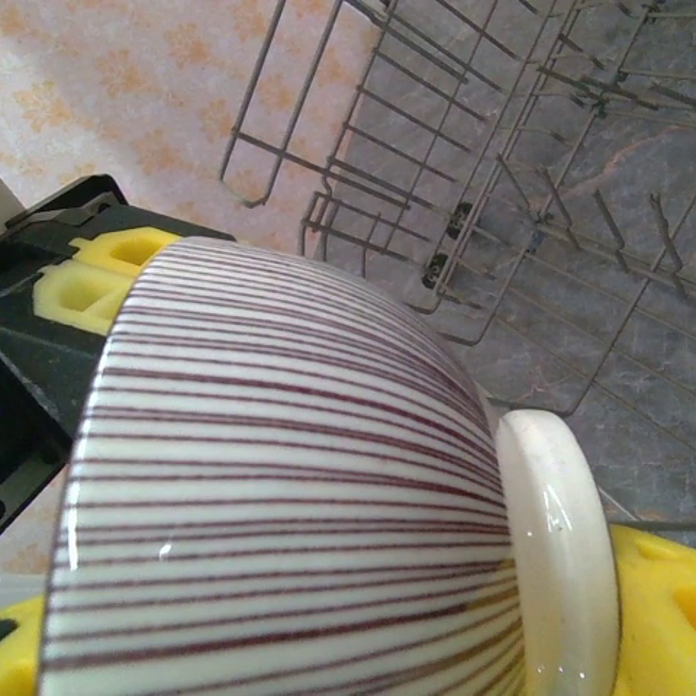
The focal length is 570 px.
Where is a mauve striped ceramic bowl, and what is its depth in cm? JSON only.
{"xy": [284, 525], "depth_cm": 5.0}
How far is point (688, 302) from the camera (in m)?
0.364
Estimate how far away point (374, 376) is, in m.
0.066
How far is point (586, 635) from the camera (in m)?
0.065
